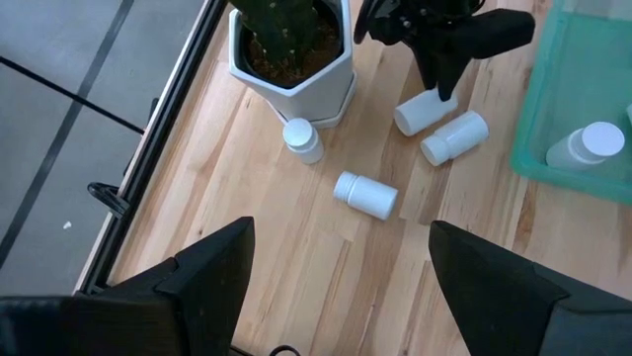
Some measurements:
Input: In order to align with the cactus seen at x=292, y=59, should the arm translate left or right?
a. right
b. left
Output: b
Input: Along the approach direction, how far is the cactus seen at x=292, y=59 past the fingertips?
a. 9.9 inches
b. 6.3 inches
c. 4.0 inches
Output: a
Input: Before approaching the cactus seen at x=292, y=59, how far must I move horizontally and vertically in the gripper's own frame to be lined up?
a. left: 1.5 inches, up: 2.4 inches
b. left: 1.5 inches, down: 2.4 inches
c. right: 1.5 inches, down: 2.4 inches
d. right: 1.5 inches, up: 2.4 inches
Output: a
